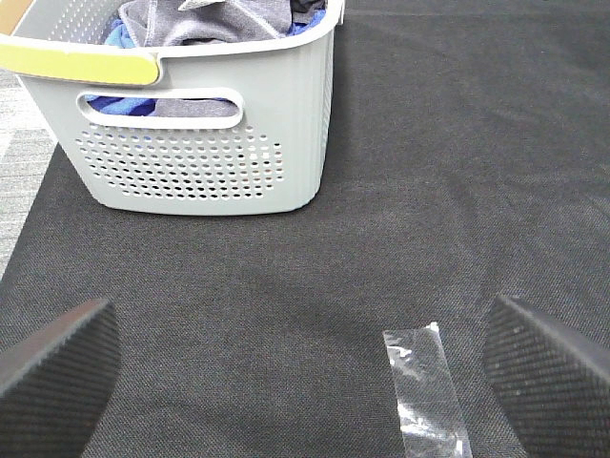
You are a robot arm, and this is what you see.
> How far does the camera sit from the pale grey perforated plastic basket seen at [201, 162]?
It's 38.8 cm away.
> How far is the fingertip position from the black woven cloth seen at [457, 143]?
Close to 43.9 cm.
> What left/right and up/down correction puts the slate-grey terry towel seen at [205, 19] dead ahead of the jaws?
Go 8.8 cm left and 8.0 cm up.
> Would a 20 cm advance of the TCP along its approach vector fall short of the slate-grey terry towel seen at [205, 19]? Answer yes or no.
yes
